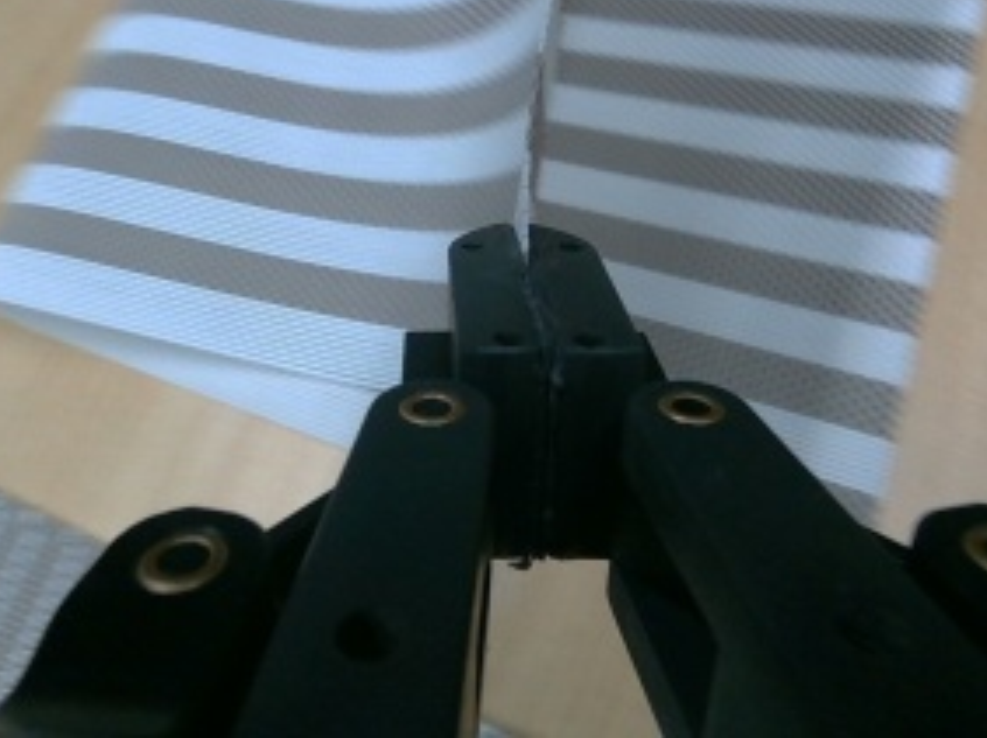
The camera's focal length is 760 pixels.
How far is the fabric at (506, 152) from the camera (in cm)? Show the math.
Real span ≈ 23.7 cm
Edge pixels: (60, 101), (940, 202)
Span in the image = √((940 − 60)² + (202 − 101)²) = 886 px
Distance from the camera = focal length × real span ÷ span in the image = 760 × 23.7 ÷ 886 = 20.3 cm
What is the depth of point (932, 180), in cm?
16.3
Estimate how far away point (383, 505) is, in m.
0.066
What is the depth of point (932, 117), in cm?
16.9
